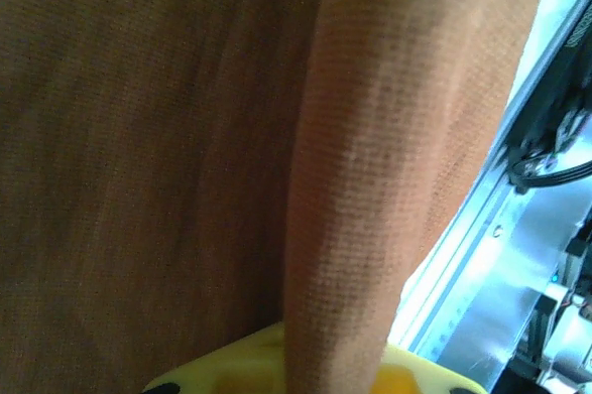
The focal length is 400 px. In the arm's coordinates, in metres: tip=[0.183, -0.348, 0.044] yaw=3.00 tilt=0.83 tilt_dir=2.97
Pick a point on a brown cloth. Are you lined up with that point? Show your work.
Brown cloth: pixel (186, 159)
Where the gripper would land if lowered straight down: (268, 308)
Offset right in the picture ≈ -0.010 m
Offset up in the picture ≈ 0.041 m
Picture right, in the arm's axes = (cos(yaw), sin(yaw)) = (cos(3.00), sin(3.00)) = (-0.990, 0.141)
Picture up, in the arm's axes = (-sin(yaw), cos(yaw)) = (-0.141, -0.990)
Move = offset right · picture right + offset up · picture up = -0.010 · (-0.990, 0.141) + 0.041 · (-0.141, -0.990) = (0.004, -0.042) m
Target = tip + move = (0.183, -0.348) + (0.004, -0.042) = (0.187, -0.390) m
Length of the move = √(0.004² + (-0.042)²) = 0.042 m
Lined up (within 0.02 m)? 0.042 ≥ 0.02, so no
